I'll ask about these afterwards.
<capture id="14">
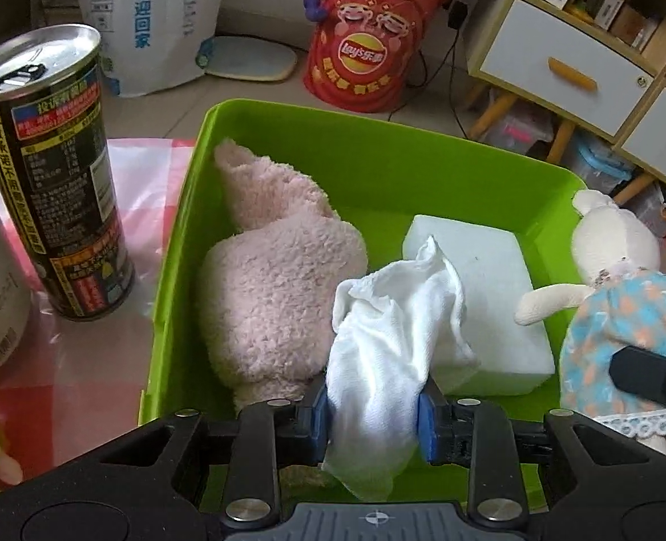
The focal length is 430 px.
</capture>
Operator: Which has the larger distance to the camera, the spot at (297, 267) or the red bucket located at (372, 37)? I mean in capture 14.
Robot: red bucket located at (372, 37)
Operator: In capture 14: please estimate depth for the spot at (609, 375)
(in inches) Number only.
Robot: 5.5
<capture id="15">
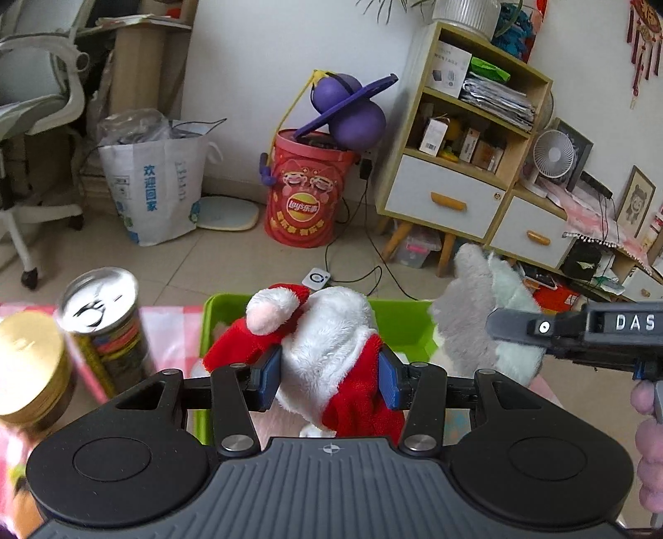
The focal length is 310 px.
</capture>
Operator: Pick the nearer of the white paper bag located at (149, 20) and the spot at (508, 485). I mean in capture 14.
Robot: spot at (508, 485)
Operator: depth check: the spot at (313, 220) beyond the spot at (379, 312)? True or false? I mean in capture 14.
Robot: True
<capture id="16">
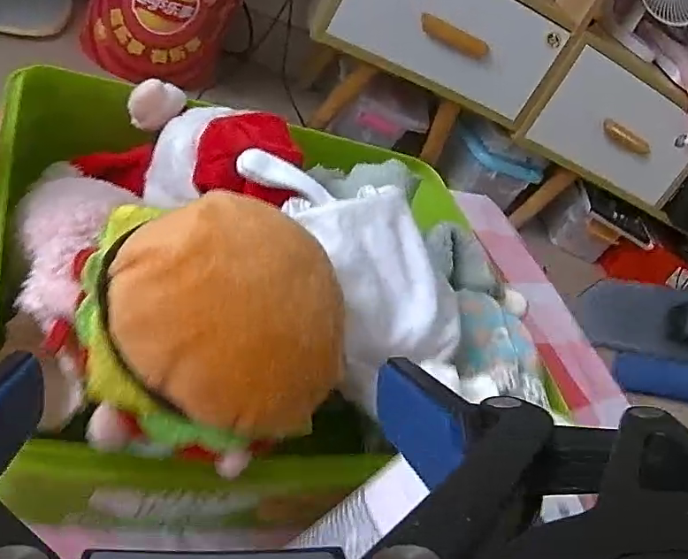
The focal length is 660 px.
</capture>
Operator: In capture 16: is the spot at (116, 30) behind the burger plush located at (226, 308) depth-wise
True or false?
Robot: True
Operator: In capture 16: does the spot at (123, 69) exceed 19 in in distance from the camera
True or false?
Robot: True
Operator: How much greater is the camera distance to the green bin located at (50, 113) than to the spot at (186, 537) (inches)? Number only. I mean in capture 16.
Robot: 2.2
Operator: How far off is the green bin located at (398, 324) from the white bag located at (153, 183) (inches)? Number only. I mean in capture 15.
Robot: 31.8
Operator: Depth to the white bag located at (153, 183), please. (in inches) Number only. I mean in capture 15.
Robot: 30.1
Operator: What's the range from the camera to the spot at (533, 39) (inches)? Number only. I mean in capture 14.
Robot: 27.2
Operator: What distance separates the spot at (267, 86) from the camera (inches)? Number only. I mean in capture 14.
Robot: 37.1
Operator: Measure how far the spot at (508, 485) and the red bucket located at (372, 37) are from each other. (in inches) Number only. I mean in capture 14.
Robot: 35.8
